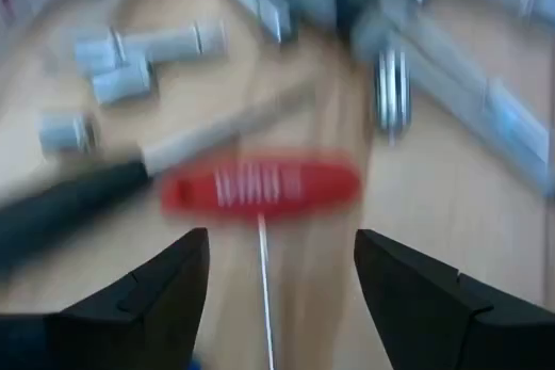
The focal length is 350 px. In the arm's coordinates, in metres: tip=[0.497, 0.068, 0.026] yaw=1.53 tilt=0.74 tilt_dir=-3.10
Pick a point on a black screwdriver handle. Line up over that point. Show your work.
Black screwdriver handle: pixel (2, 238)
Going straight down, the gripper lands at: (283, 258)
Gap right in the image ≈ -0.103 m
Gap up in the image ≈ 0.005 m
Image right, in the arm's axes = (cos(yaw), sin(yaw)) = (cos(1.53), sin(1.53)) = (0.041, 0.999)
Image up, in the arm's axes = (-sin(yaw), cos(yaw)) = (-0.999, 0.041)
Move = gap right × image right + gap up × image up = -0.103 × (0.041, 0.999) + 0.005 × (-0.999, 0.041) = (-0.009, -0.103) m
Target = tip + move = (0.497, 0.068) + (-0.009, -0.103) = (0.488, -0.035) m
Length of the move = √((-0.009)² + (-0.103)²) = 0.103 m
Lined up before the move (within 0.02 m)? 0.103 ≥ 0.02, so no
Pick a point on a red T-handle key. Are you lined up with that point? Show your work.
Red T-handle key: pixel (263, 189)
Going straight down, the gripper lands at: (283, 258)
Gap right in the image ≈ -0.007 m
Gap up in the image ≈ 0.025 m
Image right, in the arm's axes = (cos(yaw), sin(yaw)) = (cos(1.53), sin(1.53)) = (0.041, 0.999)
Image up, in the arm's axes = (-sin(yaw), cos(yaw)) = (-0.999, 0.041)
Move = gap right × image right + gap up × image up = -0.007 × (0.041, 0.999) + 0.025 × (-0.999, 0.041) = (-0.025, -0.006) m
Target = tip + move = (0.497, 0.068) + (-0.025, -0.006) = (0.472, 0.062) m
Length of the move = √((-0.025)² + (-0.006)²) = 0.026 m
Lined up (within 0.02 m)? 0.026 ≥ 0.02, so no
